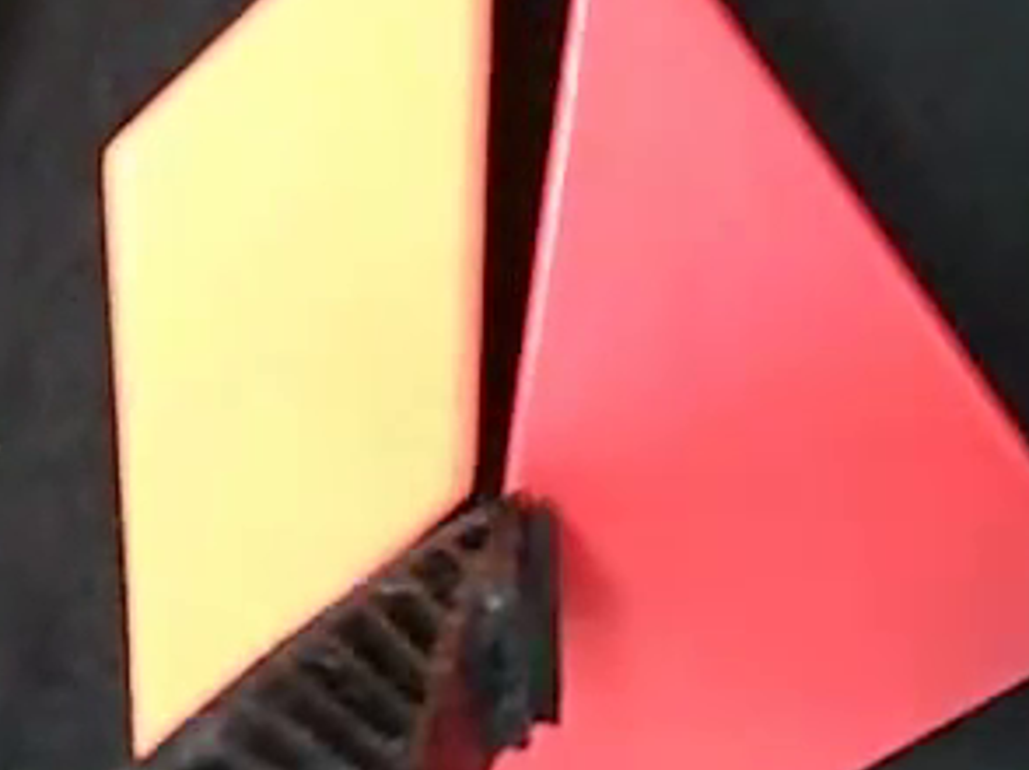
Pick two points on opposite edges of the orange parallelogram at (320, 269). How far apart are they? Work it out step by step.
Real span ≈ 2.8 cm
Edge pixels: (106, 261), (480, 275)
Span in pixels = √((480 − 106)² + (275 − 261)²) = 374 px
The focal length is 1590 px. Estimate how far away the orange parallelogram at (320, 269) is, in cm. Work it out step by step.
Depth = focal length × real span / span in pixels = 1590 × 2.8 / 374 = 11.9 cm
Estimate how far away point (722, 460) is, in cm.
11.7
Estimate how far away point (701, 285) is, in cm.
11.6
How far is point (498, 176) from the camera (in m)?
0.118
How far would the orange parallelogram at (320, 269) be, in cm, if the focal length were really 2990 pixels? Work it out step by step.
Depth = focal length × real span / span in pixels = 2990 × 2.8 / 374 = 22.4 cm
